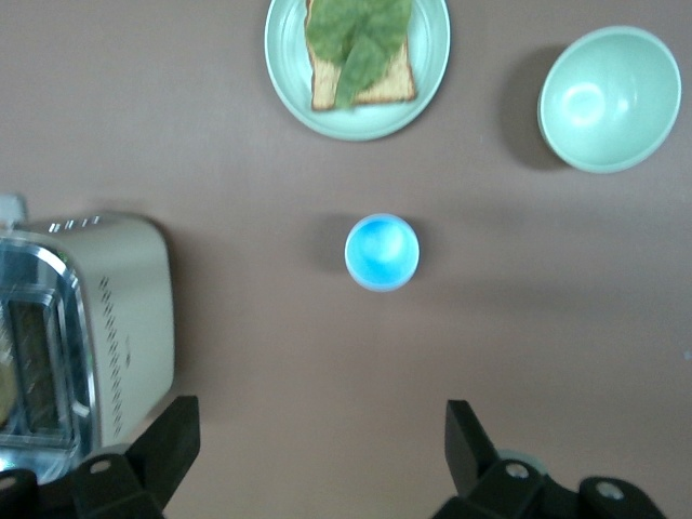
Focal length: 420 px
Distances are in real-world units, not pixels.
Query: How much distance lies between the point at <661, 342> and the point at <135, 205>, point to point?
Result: 68.4 centimeters
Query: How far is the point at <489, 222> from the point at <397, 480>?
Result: 38.3 centimeters
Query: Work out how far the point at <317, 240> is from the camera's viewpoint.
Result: 52.2 centimeters
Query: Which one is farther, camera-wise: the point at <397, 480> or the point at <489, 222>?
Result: the point at <397, 480>
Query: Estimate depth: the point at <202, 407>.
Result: 58.6 centimeters
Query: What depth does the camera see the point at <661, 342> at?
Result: 52.3 centimeters
